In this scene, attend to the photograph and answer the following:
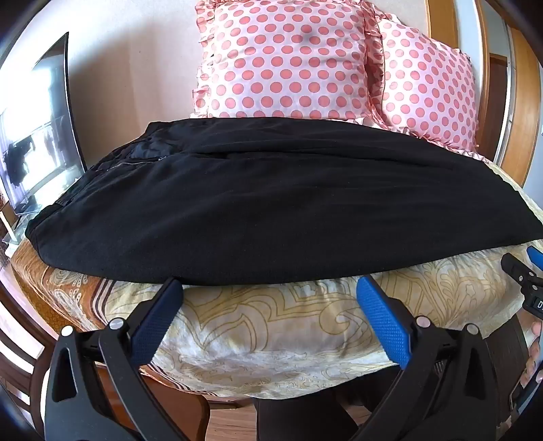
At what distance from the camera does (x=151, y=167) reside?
23.5 centimetres

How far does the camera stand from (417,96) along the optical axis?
36.8 centimetres

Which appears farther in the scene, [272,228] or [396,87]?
[396,87]

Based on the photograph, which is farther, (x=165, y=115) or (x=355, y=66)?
(x=165, y=115)

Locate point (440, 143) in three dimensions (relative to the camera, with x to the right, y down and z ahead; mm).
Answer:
(479, -221, 412)

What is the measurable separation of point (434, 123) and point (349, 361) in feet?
1.967

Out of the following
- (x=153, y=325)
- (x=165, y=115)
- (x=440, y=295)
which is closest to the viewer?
(x=153, y=325)

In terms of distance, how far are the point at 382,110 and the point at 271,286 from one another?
571mm

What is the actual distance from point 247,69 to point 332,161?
1.118 feet

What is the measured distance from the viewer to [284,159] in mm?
236

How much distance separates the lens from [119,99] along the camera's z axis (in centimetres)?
49.3

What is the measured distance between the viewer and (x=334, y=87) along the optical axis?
1.302ft

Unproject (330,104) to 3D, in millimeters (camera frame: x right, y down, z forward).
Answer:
(137, -272, 414)

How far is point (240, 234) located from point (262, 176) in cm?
8.8

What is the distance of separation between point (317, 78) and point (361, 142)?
0.842ft

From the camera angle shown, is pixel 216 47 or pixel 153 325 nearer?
pixel 153 325

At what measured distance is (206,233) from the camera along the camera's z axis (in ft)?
0.447

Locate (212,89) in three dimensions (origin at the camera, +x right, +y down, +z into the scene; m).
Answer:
(-0.142, -0.322, 0.419)

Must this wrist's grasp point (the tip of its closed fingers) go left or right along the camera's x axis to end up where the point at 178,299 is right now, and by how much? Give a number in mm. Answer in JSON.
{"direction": "left", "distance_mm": 49}

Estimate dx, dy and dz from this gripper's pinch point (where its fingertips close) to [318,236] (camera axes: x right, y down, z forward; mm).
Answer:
(32, -25, 7)

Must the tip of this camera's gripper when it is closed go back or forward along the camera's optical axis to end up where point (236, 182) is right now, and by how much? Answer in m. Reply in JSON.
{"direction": "forward", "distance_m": 0.064}

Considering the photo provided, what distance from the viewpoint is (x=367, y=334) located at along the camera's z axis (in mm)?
91

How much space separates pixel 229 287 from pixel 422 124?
1.944ft

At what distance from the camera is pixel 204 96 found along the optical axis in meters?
0.458

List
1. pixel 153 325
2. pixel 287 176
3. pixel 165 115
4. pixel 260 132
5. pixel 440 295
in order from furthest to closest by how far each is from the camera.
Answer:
pixel 165 115, pixel 260 132, pixel 287 176, pixel 440 295, pixel 153 325

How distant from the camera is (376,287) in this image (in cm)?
9.1

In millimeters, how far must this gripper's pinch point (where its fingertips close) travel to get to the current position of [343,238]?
55
